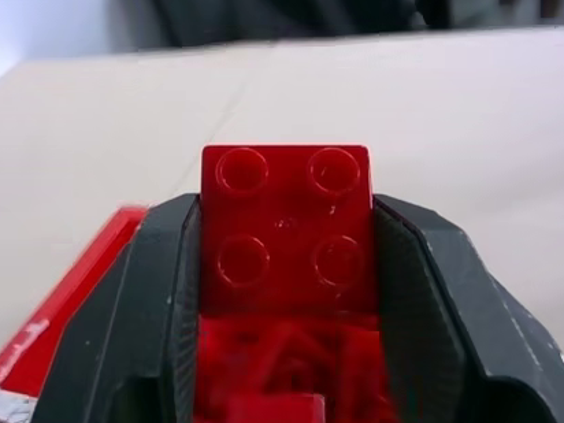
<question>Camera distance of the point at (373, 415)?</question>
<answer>203 millimeters.</answer>
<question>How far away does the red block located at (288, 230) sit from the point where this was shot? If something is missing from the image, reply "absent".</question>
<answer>95 millimeters.</answer>
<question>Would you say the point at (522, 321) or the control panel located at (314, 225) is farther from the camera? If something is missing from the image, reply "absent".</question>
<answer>absent</answer>
